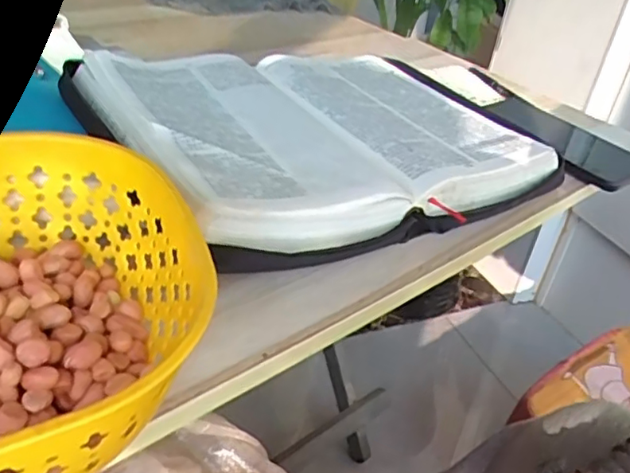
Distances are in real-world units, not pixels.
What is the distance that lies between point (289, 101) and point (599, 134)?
12.01 inches

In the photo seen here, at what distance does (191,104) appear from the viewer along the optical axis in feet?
1.467

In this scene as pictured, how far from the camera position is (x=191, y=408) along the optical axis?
0.933 ft

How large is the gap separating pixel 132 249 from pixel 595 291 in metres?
1.051

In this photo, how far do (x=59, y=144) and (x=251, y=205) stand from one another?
0.344 ft

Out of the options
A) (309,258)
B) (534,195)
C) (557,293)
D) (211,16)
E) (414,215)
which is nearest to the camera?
(309,258)

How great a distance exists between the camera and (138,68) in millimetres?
476

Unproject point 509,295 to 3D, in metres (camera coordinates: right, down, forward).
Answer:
(0.386, 0.116, 1.173)

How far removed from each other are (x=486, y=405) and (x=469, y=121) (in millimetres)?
850

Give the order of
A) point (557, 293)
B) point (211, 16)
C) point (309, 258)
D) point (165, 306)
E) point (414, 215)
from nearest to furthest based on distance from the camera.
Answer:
point (165, 306), point (309, 258), point (414, 215), point (211, 16), point (557, 293)

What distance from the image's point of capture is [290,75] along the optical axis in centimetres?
54.1

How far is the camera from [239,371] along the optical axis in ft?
0.991

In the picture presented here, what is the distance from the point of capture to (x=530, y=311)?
1155 mm

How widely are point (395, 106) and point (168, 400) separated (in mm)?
339

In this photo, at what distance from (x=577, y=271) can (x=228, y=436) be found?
87.5 cm

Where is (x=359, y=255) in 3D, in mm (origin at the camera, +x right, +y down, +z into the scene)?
(29, 12, 382)

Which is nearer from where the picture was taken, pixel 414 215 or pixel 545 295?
pixel 414 215

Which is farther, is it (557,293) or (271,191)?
(557,293)

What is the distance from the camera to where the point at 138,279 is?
0.983ft

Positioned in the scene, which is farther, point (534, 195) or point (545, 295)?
point (545, 295)

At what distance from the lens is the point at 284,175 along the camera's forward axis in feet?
1.267

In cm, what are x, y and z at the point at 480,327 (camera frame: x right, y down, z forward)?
(30.8, 17.0, 110.3)

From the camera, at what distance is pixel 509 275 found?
1137 millimetres
